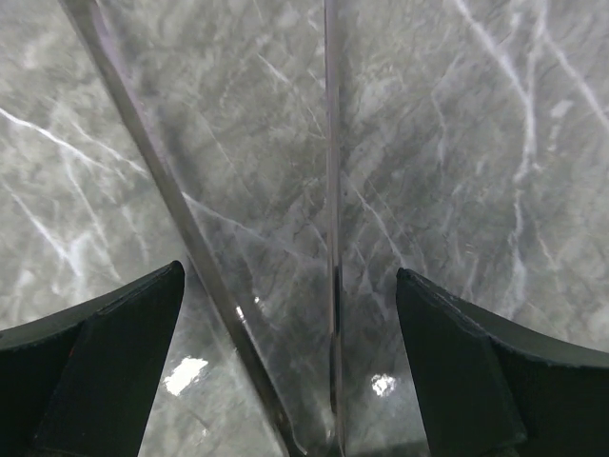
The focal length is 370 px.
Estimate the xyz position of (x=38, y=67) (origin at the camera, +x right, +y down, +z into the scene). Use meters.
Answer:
(-0.116, -0.072, 0.161)

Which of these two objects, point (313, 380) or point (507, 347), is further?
point (313, 380)

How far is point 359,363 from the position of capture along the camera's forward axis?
0.156 meters

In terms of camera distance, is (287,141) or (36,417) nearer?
(36,417)

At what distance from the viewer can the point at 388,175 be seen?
6.04 inches

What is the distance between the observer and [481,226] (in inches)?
5.97

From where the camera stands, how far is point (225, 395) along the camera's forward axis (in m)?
0.160

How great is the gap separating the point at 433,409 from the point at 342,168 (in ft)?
0.307

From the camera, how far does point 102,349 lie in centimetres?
9.1

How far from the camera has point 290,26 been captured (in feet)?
0.506

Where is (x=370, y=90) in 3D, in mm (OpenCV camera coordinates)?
(28, -58, 153)

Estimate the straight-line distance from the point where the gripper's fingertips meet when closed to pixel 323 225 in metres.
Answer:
0.025

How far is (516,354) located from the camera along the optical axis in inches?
2.63

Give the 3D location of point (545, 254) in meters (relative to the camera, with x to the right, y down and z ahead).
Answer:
(0.099, 0.010, 0.150)

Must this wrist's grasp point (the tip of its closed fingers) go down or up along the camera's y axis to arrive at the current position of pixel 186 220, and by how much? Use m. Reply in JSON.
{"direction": "up", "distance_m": 0.022}

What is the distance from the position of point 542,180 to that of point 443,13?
0.259 ft

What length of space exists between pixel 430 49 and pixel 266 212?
9.5 centimetres

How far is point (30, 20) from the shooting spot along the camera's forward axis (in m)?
0.161

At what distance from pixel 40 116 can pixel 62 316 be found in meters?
0.115

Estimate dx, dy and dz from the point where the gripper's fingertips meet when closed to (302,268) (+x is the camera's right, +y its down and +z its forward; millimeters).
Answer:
(5, -2, 7)

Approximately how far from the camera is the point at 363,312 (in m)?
0.156

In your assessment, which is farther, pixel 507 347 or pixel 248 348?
pixel 248 348

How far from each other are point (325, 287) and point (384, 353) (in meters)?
0.037

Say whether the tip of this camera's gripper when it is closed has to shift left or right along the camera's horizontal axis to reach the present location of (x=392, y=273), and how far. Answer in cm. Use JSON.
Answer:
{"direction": "right", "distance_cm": 4.3}

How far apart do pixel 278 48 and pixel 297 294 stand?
103 mm
